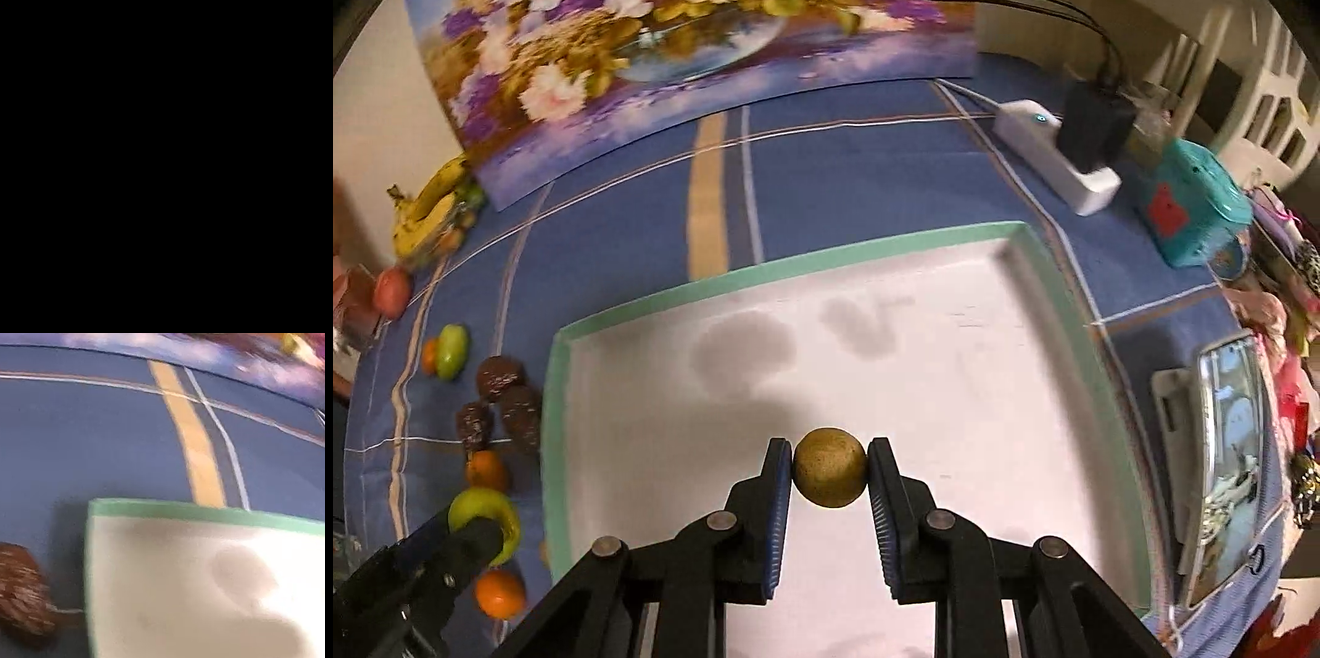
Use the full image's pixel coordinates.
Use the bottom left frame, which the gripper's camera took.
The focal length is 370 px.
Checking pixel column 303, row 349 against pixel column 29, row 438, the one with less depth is pixel column 29, row 438.
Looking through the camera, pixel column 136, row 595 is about 211 mm away.
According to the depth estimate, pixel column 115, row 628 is 194 mm from the camera.
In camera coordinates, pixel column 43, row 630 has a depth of 166 mm.
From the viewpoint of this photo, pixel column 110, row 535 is 230 mm away.
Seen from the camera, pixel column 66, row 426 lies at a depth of 282 mm.
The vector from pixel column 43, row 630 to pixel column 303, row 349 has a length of 441 mm.
